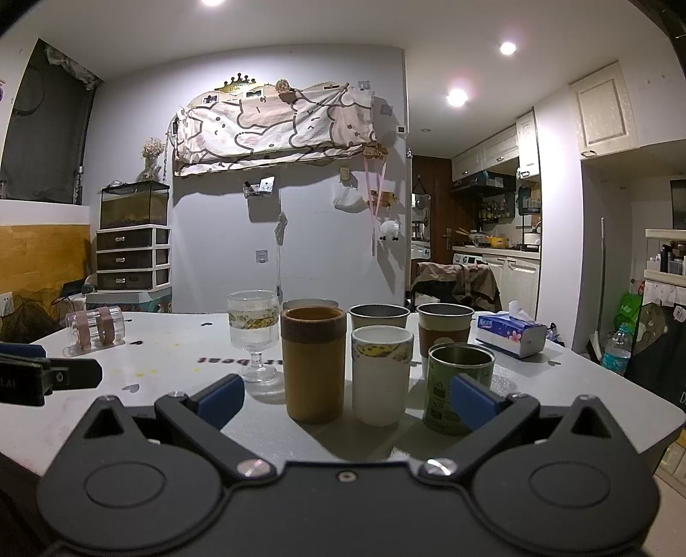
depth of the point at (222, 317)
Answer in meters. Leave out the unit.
0.788
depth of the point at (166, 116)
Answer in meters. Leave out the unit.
1.229
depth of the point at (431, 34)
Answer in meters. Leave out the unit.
1.119
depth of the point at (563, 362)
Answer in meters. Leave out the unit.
0.471
